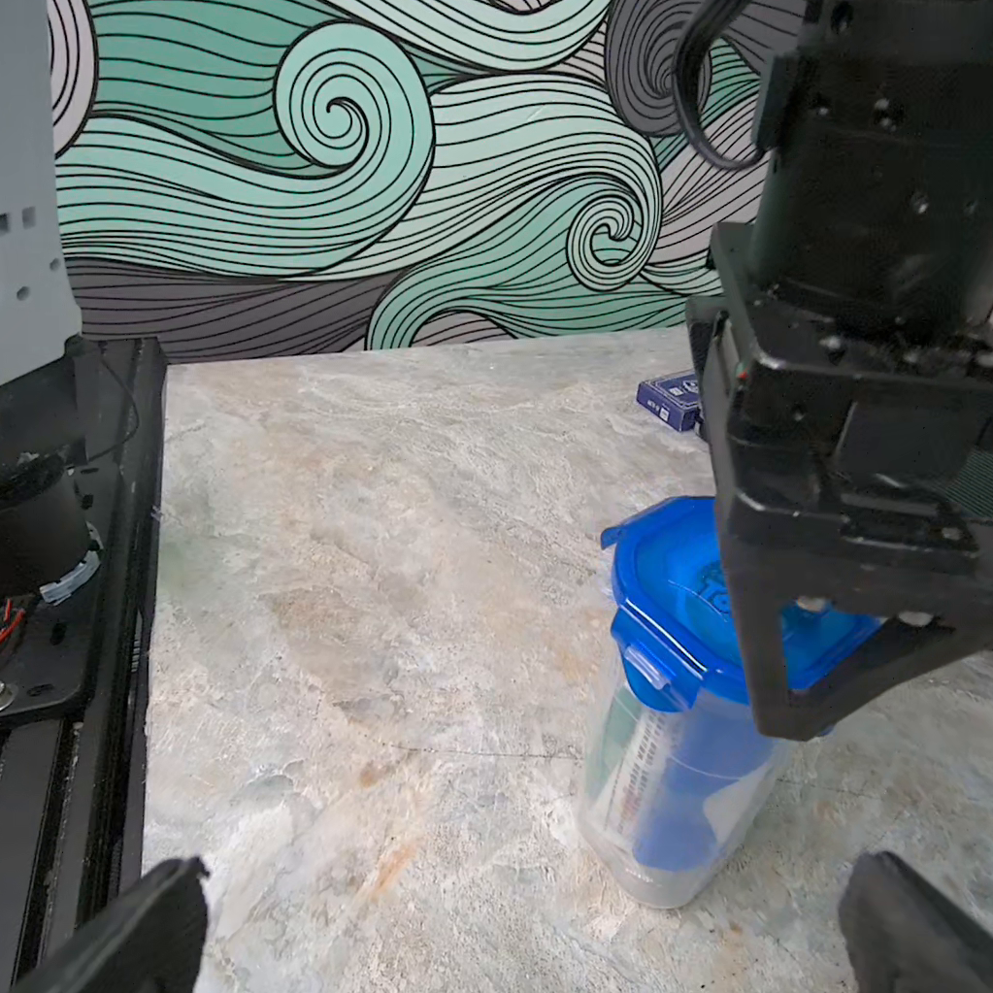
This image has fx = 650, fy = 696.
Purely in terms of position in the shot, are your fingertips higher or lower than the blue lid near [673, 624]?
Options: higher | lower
lower
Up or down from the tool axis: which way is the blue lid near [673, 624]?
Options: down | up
down
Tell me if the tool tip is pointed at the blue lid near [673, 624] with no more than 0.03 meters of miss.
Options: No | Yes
No
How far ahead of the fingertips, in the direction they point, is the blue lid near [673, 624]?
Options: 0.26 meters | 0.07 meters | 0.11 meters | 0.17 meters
0.11 meters
